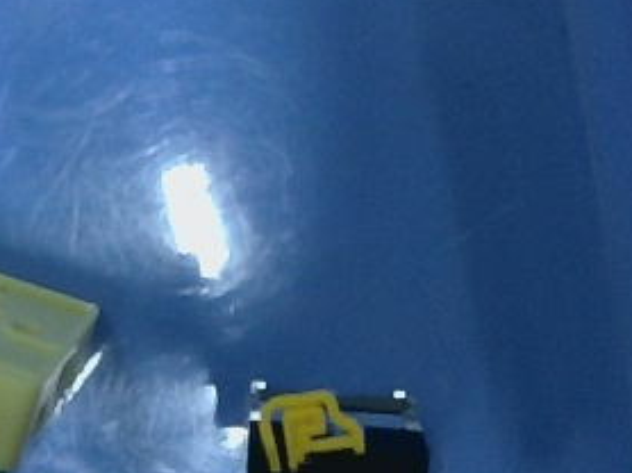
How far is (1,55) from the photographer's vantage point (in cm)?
18.9

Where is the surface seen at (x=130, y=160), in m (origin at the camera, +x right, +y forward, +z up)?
(-0.034, 0.192, 0.014)

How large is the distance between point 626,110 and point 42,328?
108mm

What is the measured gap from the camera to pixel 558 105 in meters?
0.191

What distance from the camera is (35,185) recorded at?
0.193m

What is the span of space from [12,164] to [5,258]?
17mm

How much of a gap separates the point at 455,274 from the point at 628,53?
4.9cm

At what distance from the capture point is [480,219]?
0.639ft

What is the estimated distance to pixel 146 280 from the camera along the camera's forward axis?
0.196 meters

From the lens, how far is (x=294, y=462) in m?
0.160

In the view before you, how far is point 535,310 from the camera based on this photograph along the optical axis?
0.197 metres

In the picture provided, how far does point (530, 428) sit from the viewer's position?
201 millimetres

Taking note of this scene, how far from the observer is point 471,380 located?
200 mm

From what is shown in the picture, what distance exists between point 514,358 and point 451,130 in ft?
0.146

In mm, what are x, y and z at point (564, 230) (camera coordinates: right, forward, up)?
(46, 195, 1)

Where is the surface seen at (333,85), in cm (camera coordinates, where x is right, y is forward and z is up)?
(0.3, 19.1, 2.7)

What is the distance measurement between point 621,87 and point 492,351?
0.175 ft

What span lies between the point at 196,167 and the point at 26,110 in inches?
1.28
